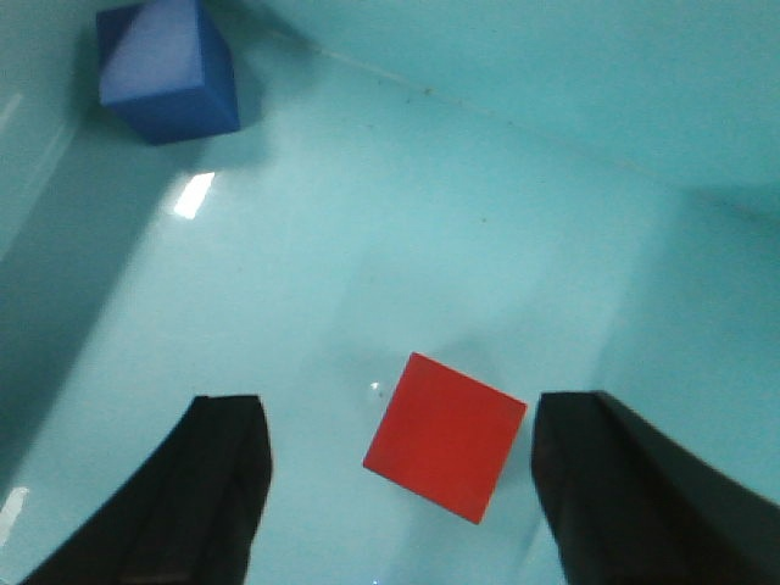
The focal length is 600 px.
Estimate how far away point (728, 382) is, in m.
0.20
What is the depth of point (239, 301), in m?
0.22
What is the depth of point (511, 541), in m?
0.20
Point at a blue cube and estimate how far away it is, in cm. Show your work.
Position in the image: (166, 67)
Endpoints: (99, 79), (233, 62)
Size in pixels = sqrt((233 - 99)^2 + (79 - 62)^2) = 135 px
Real size ≈ 5.0 cm
Distance = focal length * real size / size in pixels = 600 * 5.0 / 135 = 22.2 cm
